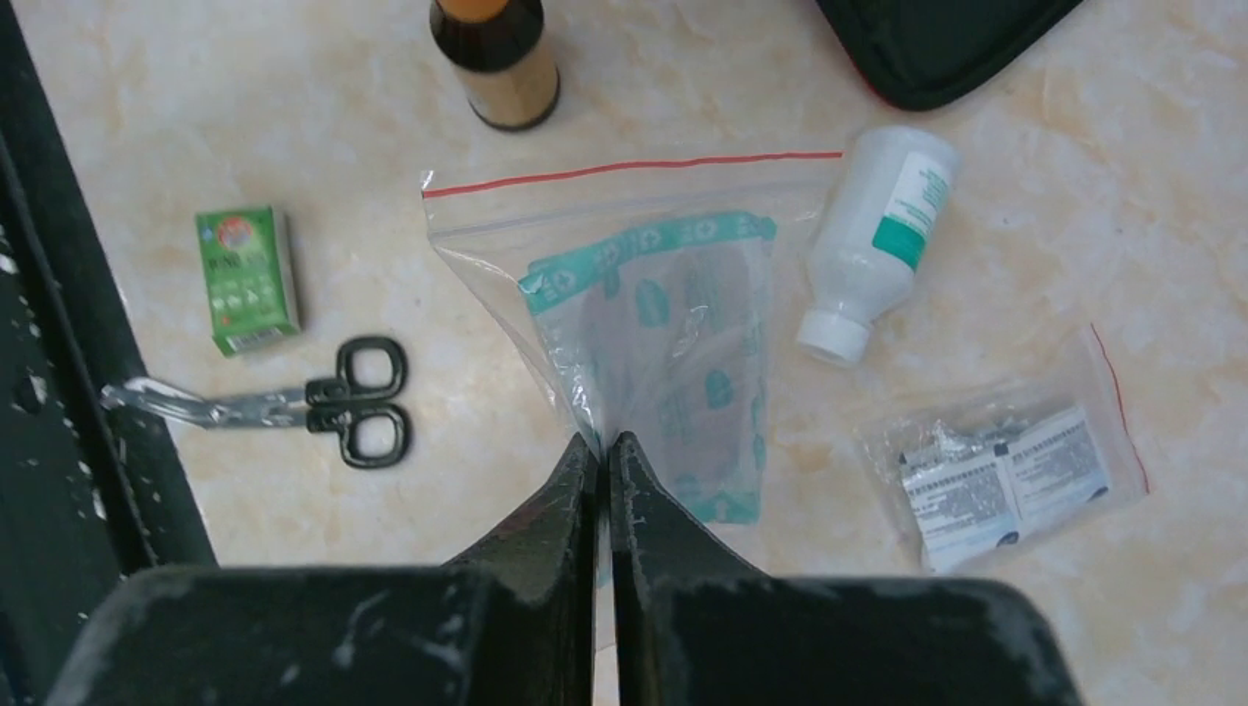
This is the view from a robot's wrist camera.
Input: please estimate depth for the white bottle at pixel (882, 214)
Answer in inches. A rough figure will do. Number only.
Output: 10
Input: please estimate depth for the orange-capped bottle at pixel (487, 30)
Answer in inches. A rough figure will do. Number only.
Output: 9
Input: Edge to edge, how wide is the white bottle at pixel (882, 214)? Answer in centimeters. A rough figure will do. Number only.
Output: 4
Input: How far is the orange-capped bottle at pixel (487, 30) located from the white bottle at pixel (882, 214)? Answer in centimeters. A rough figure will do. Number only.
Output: 17
